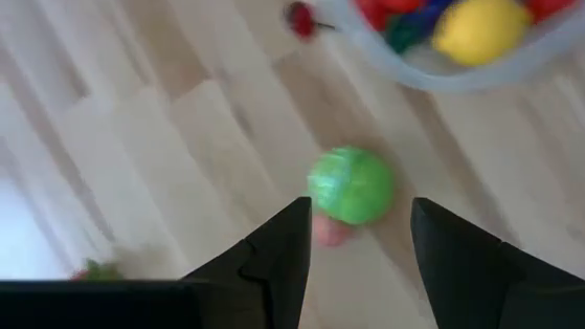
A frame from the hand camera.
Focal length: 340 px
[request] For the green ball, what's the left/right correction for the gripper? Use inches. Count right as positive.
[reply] -0.1
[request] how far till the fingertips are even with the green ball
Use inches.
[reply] 3.6
